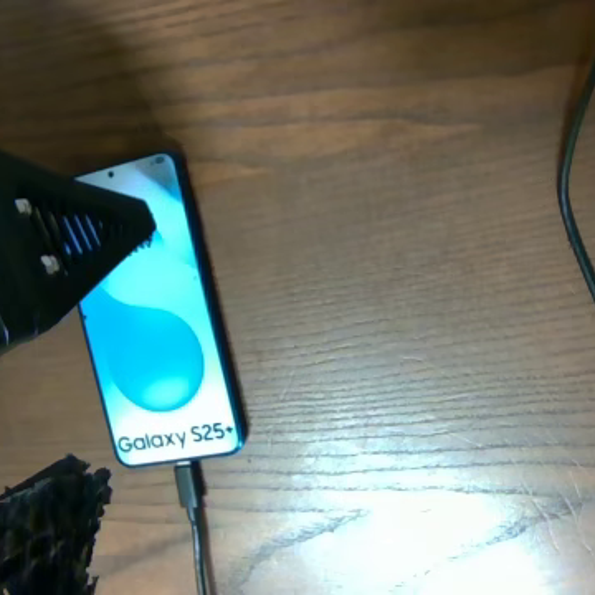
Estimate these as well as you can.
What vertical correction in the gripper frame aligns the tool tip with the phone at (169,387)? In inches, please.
The gripper should go 3.5 in down.
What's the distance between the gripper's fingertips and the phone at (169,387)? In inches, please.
Close to 8.1 in.
